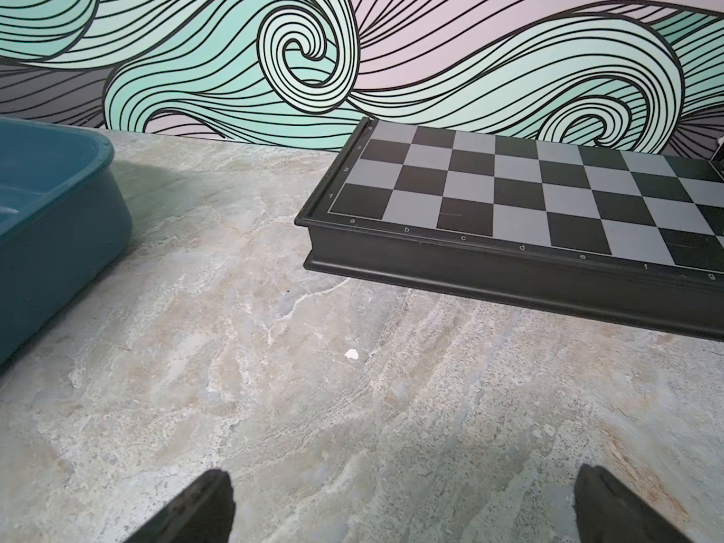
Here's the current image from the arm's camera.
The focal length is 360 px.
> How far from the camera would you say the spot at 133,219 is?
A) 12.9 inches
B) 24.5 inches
A
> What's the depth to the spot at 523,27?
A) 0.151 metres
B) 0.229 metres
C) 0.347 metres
C
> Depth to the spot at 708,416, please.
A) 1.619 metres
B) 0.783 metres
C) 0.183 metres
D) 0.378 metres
C
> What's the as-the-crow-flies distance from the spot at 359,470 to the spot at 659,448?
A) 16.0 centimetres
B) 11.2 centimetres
A
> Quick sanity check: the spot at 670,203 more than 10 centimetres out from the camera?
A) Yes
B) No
A
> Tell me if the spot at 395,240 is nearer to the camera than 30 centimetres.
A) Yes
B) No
A
